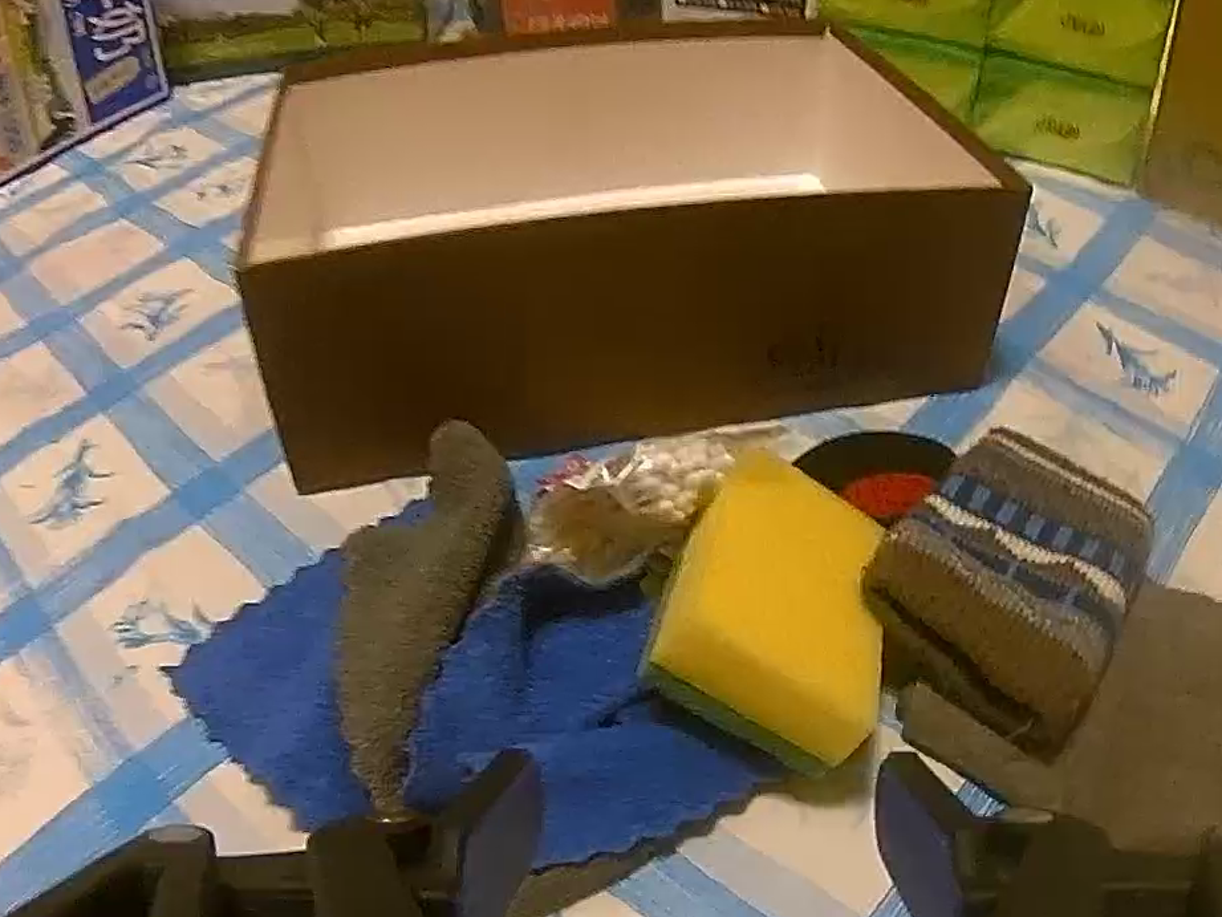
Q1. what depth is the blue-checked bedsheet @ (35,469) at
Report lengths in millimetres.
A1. 425 millimetres

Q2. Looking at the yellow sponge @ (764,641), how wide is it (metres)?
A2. 0.074 metres

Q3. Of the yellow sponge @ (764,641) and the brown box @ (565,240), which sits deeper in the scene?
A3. The brown box

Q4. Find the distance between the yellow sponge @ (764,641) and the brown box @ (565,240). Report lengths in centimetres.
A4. 17.8 centimetres

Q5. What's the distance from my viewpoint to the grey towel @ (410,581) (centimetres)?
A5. 35.9 centimetres

